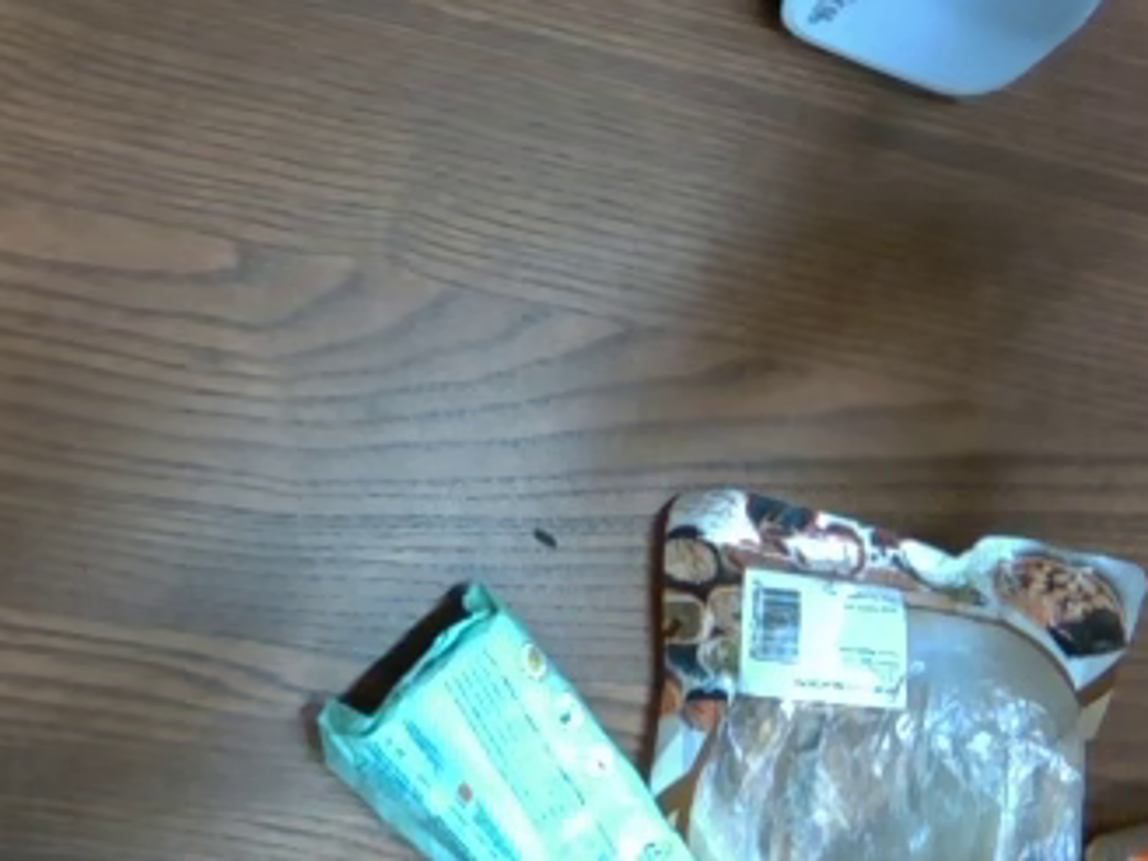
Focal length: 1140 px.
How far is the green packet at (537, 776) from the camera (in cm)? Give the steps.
True size ≈ 6.4 cm
Opposite edges: (430, 855), (600, 732)
Size in the image = √((600 − 430)² + (855 − 732)²) = 210 px
Distance = focal length × true size / size in the image = 1140 × 6.4 / 210 = 34.7 cm
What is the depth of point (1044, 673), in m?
0.348
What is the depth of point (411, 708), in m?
0.330
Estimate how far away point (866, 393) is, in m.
0.397
